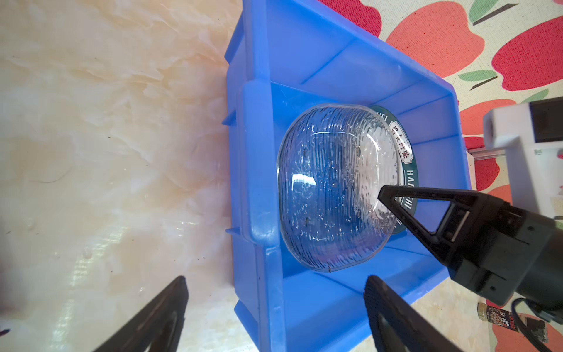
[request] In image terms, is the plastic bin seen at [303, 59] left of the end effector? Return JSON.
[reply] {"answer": false}
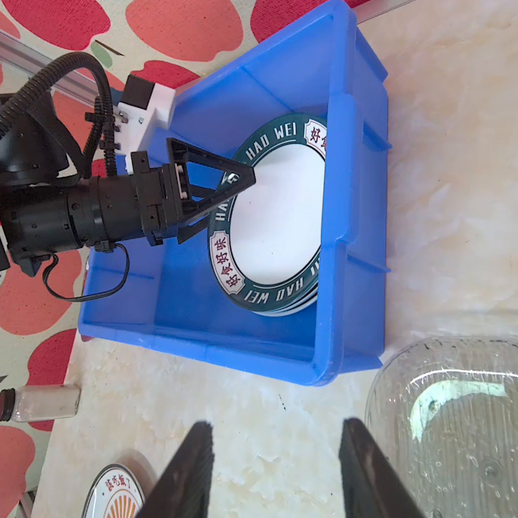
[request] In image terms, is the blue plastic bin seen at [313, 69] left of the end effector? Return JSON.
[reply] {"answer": false}
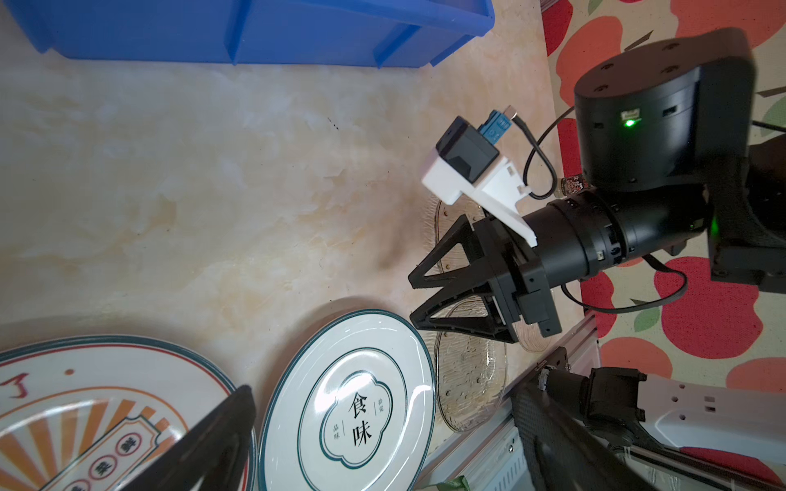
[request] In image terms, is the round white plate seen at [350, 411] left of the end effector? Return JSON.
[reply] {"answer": true}
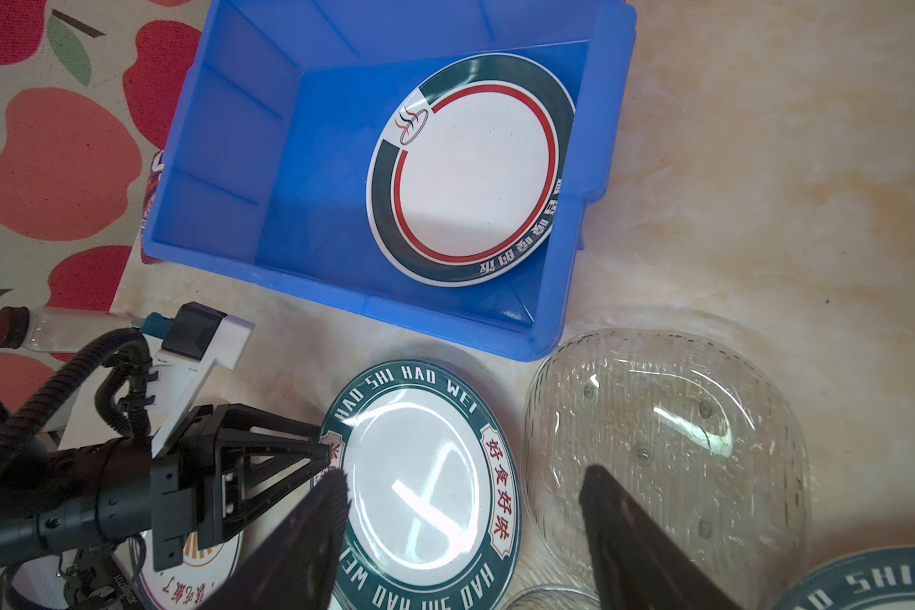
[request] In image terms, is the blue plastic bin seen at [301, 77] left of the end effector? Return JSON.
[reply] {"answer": true}
